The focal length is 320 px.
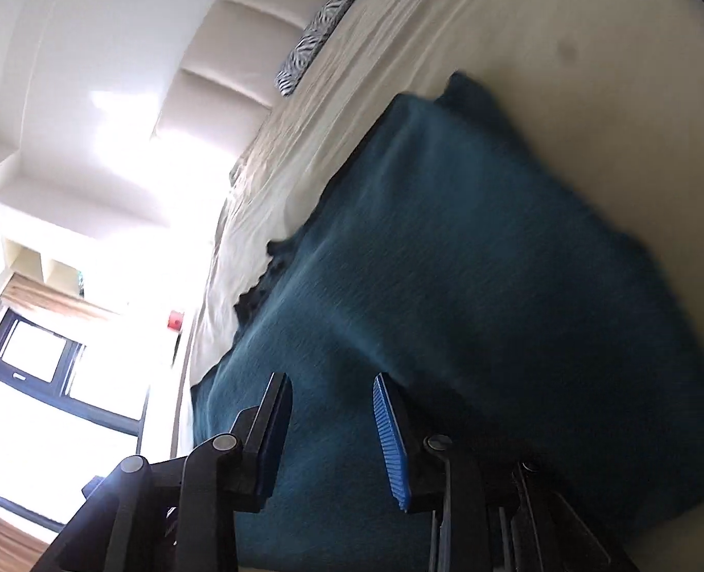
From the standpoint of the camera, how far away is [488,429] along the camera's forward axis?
8.2cm

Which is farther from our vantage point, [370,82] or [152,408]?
[152,408]

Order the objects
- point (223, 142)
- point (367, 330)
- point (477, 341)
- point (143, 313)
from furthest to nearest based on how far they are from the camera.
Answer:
point (143, 313) > point (223, 142) > point (367, 330) > point (477, 341)

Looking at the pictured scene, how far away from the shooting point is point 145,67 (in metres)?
1.192

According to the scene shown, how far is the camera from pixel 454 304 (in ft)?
0.350

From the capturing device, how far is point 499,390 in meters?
0.081

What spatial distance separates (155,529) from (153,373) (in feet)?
8.729

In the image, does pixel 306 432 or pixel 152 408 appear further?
pixel 152 408

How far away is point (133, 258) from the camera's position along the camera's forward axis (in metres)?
1.703

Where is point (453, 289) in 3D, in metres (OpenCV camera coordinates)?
(0.036, 0.001, 0.109)

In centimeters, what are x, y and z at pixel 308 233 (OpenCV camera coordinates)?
(-3.5, -4.3, 25.3)

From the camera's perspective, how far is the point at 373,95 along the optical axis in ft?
0.837

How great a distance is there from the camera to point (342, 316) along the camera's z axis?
161 millimetres

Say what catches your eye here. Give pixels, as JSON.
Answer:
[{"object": "bright window", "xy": [35, 407]}]

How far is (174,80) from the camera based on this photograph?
48.24 inches

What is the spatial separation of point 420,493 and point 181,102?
6.177 ft

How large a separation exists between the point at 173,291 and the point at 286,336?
2.162m

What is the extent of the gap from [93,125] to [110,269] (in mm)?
1011
